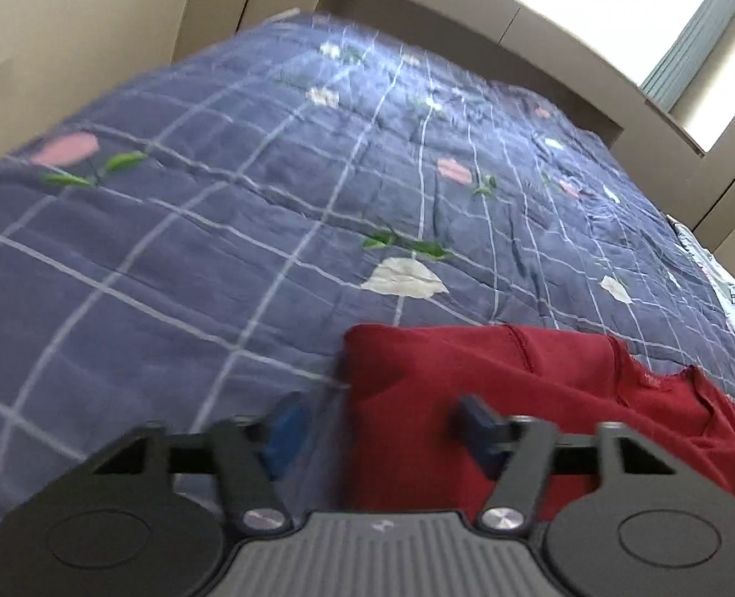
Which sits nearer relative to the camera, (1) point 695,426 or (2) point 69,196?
(2) point 69,196

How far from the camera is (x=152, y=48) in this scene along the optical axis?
1194 mm

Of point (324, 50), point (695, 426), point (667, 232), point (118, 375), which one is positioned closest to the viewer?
point (118, 375)

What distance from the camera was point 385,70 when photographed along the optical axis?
609 mm

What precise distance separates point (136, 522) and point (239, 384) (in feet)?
0.34

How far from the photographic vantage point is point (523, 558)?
4.9 centimetres

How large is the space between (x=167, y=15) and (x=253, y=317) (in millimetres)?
1641

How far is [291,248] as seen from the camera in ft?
0.73

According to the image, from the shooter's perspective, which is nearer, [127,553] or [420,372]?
[127,553]

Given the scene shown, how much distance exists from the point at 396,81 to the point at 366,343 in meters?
0.55

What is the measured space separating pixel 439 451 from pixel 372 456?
0.085ft

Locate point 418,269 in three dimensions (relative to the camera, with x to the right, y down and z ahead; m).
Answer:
(0.032, -0.019, 0.258)

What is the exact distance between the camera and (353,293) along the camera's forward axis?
0.22 meters

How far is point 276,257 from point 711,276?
1.21 meters

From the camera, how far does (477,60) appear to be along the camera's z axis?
1457mm

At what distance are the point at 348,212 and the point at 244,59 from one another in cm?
30.0

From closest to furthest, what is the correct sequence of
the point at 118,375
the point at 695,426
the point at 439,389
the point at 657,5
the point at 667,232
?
the point at 118,375 < the point at 439,389 < the point at 695,426 < the point at 667,232 < the point at 657,5

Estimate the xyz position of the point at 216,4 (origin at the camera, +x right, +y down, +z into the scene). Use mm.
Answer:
(-621, -1181, 1239)

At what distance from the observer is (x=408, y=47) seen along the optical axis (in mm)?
902

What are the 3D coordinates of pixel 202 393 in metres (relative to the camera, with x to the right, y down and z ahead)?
(-0.064, 0.037, 0.146)

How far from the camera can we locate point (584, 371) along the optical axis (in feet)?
0.76

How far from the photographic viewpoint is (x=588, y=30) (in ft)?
5.18

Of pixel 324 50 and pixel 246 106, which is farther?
pixel 324 50
